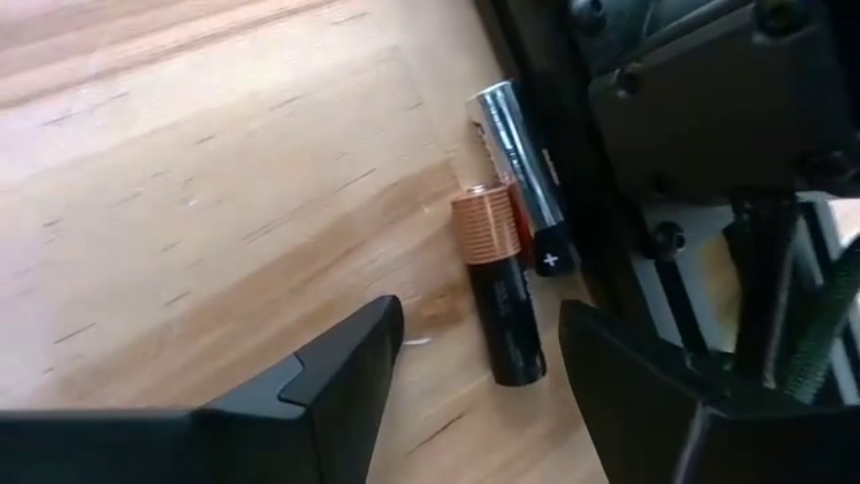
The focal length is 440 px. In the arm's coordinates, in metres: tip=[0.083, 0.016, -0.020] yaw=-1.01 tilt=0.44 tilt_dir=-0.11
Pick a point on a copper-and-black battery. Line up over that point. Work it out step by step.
Copper-and-black battery: pixel (497, 289)
Where the gripper would land: (481, 315)
Gap right in the picture ~ 0.000 m
Gap up in the picture ~ 0.008 m
Picture right, in the arm's axes = (cos(yaw), sin(yaw)) = (cos(-1.01), sin(-1.01)) = (0.532, -0.847)
Picture up, in the arm's axes = (-sin(yaw), cos(yaw)) = (0.847, 0.532)
Move = gap right * picture right + gap up * picture up = 0.000 * (0.532, -0.847) + 0.008 * (0.847, 0.532) = (0.007, 0.004) m
Target = tip + move = (0.083, 0.016) + (0.007, 0.004) = (0.090, 0.020) m
Distance to move = sqrt(0.007**2 + 0.004**2) = 0.008 m
Lined up before moving (within 0.02 m)? 0.008 < 0.02, so yes
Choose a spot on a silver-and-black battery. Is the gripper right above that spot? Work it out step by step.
Silver-and-black battery: pixel (522, 175)
Where the gripper would land: (481, 315)
Gap right in the picture ~ 0.006 m
Gap up in the picture ~ 0.034 m
Picture right, in the arm's axes = (cos(yaw), sin(yaw)) = (cos(-1.01), sin(-1.01)) = (0.532, -0.847)
Picture up, in the arm's axes = (-sin(yaw), cos(yaw)) = (0.847, 0.532)
Move = gap right * picture right + gap up * picture up = 0.006 * (0.532, -0.847) + 0.034 * (0.847, 0.532) = (0.032, 0.013) m
Target = tip + move = (0.083, 0.016) + (0.032, 0.013) = (0.115, 0.029) m
Distance to move = sqrt(0.032**2 + 0.013**2) = 0.035 m
Lined up (within 0.02 m)? 0.035 >= 0.02, so no
